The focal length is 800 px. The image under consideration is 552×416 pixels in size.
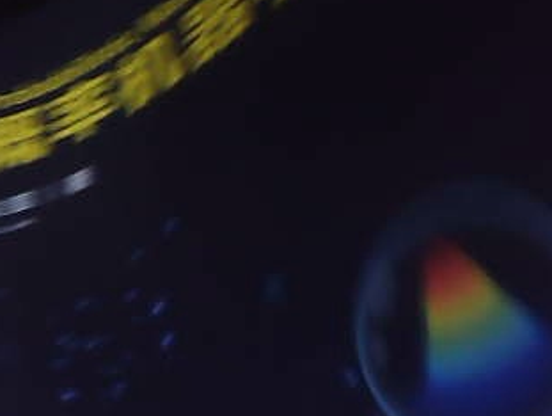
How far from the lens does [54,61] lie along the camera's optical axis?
261 mm

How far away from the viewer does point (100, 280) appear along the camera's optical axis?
8.73 inches

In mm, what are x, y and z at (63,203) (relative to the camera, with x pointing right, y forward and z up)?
(-63, 234, 1)

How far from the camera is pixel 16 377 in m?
0.21

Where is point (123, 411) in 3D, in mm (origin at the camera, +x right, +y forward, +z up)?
(-39, 204, -52)

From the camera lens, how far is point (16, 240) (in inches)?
8.90

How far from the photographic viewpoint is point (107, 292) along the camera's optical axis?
22.0 centimetres

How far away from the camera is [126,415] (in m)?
0.20

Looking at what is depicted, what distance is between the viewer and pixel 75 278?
0.22 metres

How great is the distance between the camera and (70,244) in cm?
22.7

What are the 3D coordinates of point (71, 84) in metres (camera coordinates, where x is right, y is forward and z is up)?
(-0.066, 0.255, 0.040)

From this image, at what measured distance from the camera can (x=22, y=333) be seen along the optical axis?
0.21m
